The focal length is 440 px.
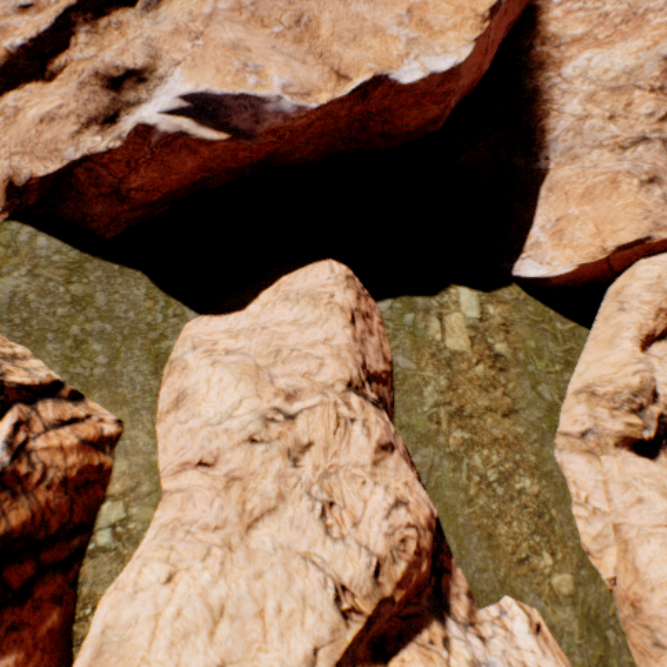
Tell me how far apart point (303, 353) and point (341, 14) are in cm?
1976

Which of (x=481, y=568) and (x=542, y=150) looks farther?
(x=542, y=150)

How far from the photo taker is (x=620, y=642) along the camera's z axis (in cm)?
1847

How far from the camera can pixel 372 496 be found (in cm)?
1414

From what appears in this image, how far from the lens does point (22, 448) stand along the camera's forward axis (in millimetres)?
11849

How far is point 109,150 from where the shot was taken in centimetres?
1666

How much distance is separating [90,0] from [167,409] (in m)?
21.6

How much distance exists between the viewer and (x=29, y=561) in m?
11.0

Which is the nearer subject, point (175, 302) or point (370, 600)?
point (370, 600)

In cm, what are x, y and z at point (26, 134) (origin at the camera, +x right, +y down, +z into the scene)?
(-1322, -857, 1776)

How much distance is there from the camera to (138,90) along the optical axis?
1777cm

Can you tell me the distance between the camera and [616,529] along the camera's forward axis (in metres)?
19.9

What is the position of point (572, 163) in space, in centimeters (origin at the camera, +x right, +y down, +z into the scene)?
(1543, -1114, 2954)

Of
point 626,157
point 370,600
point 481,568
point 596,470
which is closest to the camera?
point 370,600

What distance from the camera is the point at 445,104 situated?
82.7 feet

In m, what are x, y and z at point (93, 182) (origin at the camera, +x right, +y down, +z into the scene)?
(-10.42, -6.53, 18.10)

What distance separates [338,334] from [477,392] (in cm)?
851

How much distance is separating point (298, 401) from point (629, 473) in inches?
612

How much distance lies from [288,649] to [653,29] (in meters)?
45.2

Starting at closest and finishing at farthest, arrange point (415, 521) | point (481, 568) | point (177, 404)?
point (415, 521)
point (177, 404)
point (481, 568)

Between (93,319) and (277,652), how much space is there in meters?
13.5

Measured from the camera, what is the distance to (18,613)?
10393 mm

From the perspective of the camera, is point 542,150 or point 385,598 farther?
point 542,150
